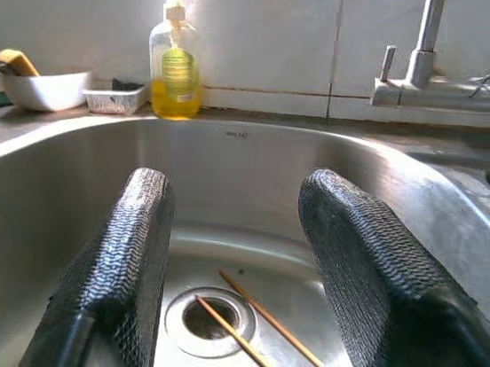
Prompt: Is the horizontal gap from the bowl at [57, 92] to the right edge bigger than half the image width?
A. no B. yes
Response: B

Prompt: To move the bowl at [57, 92] toward the middle of the image, do I slide it left or right?
A. left B. right
Response: B

